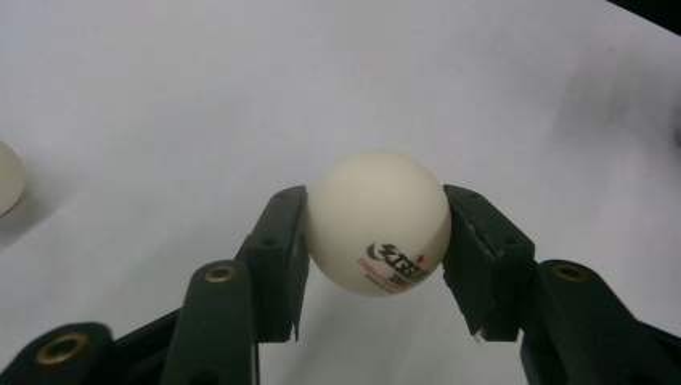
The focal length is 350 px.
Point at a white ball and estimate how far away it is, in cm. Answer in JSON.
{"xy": [376, 217], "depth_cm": 6.8}
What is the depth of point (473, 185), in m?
0.199
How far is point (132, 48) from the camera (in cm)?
20.9
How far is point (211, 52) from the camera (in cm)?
21.9
